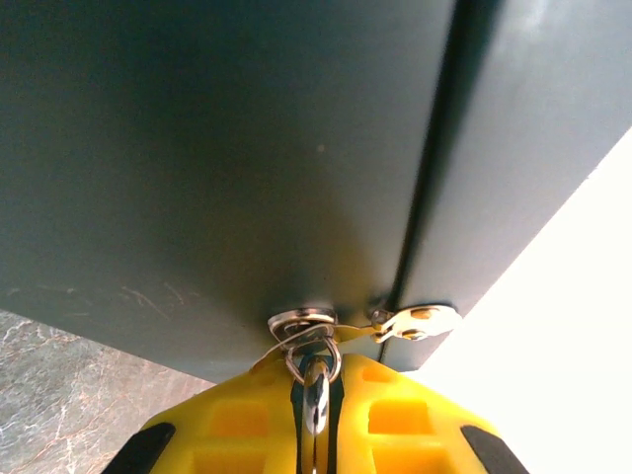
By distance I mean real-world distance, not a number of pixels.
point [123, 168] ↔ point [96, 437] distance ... 16.4 centimeters
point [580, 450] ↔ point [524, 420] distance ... 7.3 centimeters
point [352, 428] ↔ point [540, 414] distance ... 61.5 centimeters
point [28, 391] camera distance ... 12.4 centimeters
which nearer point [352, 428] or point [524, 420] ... Point [352, 428]
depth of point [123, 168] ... 4.3 centimeters
